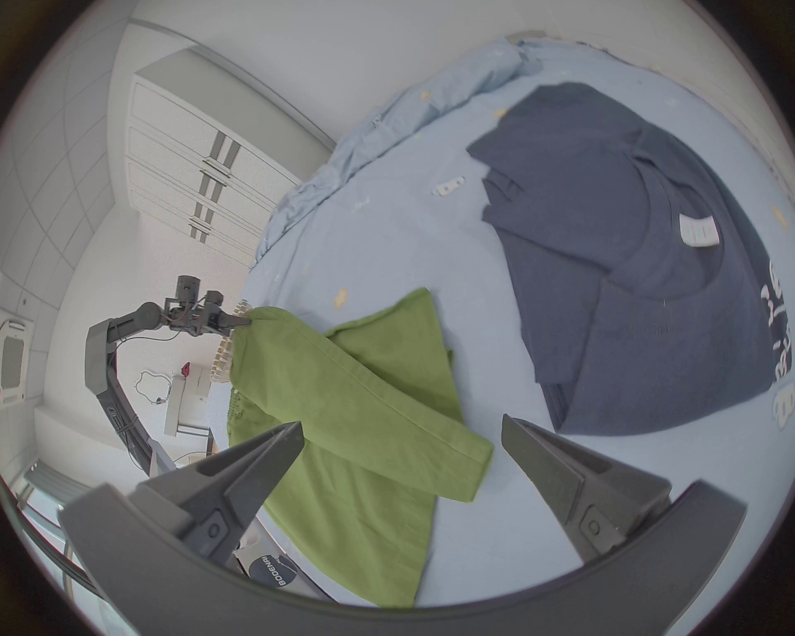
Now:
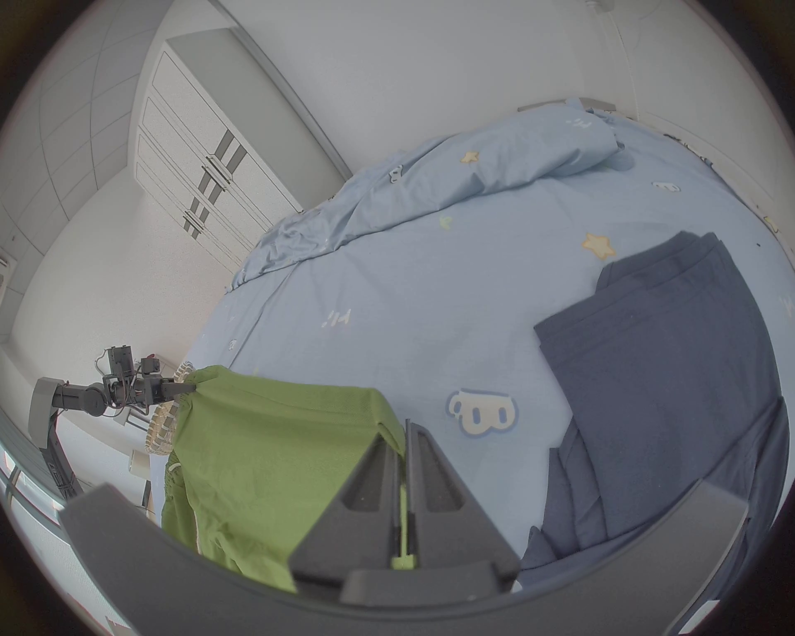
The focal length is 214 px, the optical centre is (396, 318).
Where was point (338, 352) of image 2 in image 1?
[367, 213]
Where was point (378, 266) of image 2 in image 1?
[381, 173]
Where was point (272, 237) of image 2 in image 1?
[286, 203]
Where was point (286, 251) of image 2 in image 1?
[303, 204]
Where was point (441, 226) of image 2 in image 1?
[416, 140]
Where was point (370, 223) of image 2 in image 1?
[367, 156]
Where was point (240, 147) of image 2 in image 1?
[233, 142]
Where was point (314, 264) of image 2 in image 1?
[332, 198]
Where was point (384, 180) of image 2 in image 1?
[370, 127]
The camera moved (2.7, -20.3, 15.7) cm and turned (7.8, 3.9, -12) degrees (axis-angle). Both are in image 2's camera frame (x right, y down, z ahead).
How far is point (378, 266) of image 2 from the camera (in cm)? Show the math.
In image 1: (381, 173)
Lens distortion: too large to triangulate
Depth ≈ 33.7 cm
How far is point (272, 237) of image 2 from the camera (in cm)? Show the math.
In image 1: (286, 203)
Lens distortion: too large to triangulate
Depth ≈ 76.8 cm
